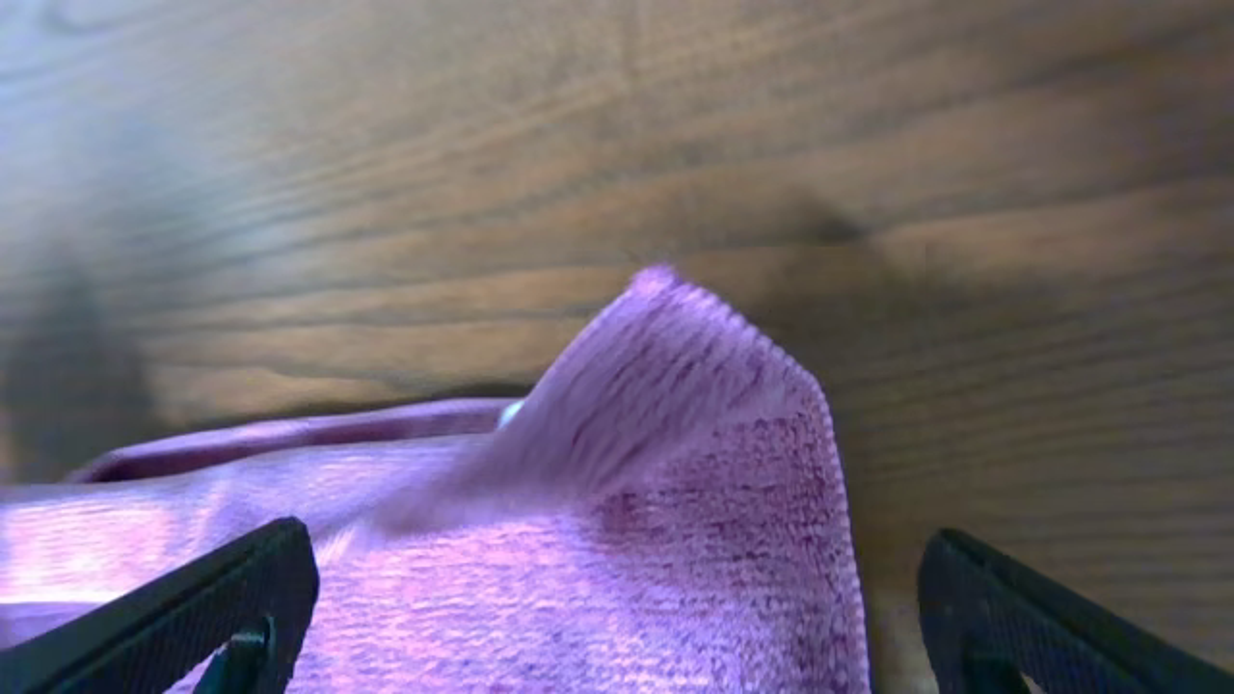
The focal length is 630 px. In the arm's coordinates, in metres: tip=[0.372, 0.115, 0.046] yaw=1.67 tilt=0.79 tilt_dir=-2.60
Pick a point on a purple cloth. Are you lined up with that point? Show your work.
Purple cloth: at (675, 587)
Spot straight below the gripper: (691, 558)
Offset right in the picture ≈ -0.004 m
Offset up in the picture ≈ -0.006 m
Picture right, in the arm's axes = (cos(yaw), sin(yaw)) = (cos(1.67), sin(1.67)) = (-0.099, 0.995)
Picture up, in the arm's axes = (-sin(yaw), cos(yaw)) = (-0.995, -0.099)
Move = offset right · picture right + offset up · picture up = -0.004 · (-0.099, 0.995) + (-0.006) · (-0.995, -0.099) = (0.006, -0.003) m
Target = tip + move = (0.372, 0.115) + (0.006, -0.003) = (0.378, 0.112) m
Distance to move = √(0.006² + (-0.003)²) = 0.007 m
Lined up (within 0.02 m)? 0.007 < 0.02, so yes
